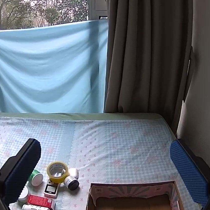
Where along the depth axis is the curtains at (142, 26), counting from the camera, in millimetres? approx. 819mm
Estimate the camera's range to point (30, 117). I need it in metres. approx. 0.991m
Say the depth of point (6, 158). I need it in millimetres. approx. 675mm
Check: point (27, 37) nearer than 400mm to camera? no
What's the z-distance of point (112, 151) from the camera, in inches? approx. 30.3in
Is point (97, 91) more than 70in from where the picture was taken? no
